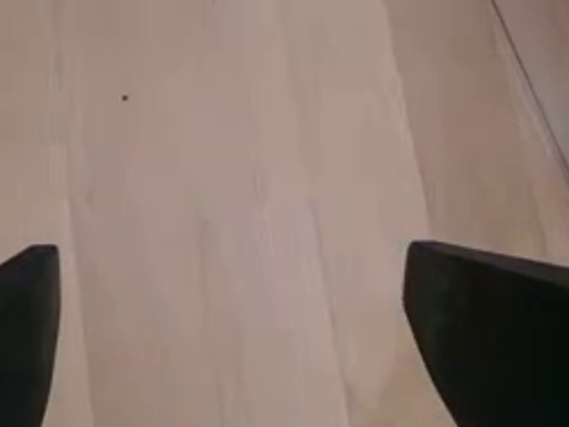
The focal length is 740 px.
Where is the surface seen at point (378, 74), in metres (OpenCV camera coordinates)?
(0.038, -0.059, 0.316)

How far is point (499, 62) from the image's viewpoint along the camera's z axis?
33.2 centimetres

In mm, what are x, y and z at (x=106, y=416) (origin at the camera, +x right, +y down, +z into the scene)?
(-64, 73, 266)

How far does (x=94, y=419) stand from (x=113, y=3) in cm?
16.1

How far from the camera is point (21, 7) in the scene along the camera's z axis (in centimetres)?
27.9

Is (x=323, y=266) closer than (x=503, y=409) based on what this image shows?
No

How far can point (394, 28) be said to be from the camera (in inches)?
12.67

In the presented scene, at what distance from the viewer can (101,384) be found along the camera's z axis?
26.7cm

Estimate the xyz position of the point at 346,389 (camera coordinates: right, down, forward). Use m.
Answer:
(0.022, 0.065, 0.291)

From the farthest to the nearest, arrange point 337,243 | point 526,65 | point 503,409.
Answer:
1. point 526,65
2. point 337,243
3. point 503,409

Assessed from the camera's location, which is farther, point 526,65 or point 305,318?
point 526,65

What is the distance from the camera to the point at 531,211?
325 millimetres

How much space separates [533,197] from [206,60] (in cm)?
14.7

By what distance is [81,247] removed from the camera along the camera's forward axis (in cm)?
27.2

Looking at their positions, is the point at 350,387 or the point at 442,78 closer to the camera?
the point at 350,387

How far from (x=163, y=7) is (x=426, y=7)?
0.12 meters

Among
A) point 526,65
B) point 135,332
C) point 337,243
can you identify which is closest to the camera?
point 135,332

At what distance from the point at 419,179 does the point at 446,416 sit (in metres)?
0.09

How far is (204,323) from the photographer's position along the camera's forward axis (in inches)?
11.03

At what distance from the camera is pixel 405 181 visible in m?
0.31

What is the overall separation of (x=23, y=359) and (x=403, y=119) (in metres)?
0.25

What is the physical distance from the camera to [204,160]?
0.952ft

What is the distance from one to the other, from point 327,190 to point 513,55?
10.6cm
